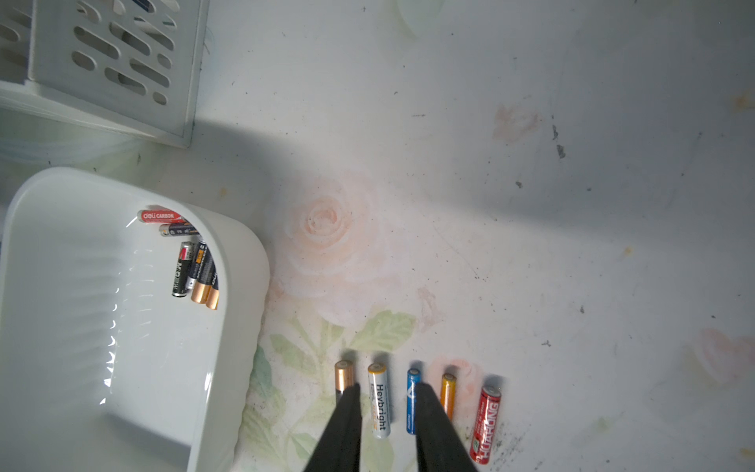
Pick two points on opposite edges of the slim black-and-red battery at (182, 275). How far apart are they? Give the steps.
Actual size: about 4.5 cm
Endpoints: (179, 297), (187, 241)
Size in the image = sqrt((187 - 179)^2 + (297 - 241)^2) = 57 px
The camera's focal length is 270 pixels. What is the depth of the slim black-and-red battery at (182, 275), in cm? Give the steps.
Depth = focal length * actual size / size in the image = 270 * 4.5 / 57 = 21.3 cm
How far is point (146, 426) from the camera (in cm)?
23.9
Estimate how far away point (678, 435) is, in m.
0.178
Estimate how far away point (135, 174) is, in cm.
23.4
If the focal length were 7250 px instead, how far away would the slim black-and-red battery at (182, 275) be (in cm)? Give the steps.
Depth = focal length * actual size / size in the image = 7250 * 4.5 / 57 = 572.4 cm
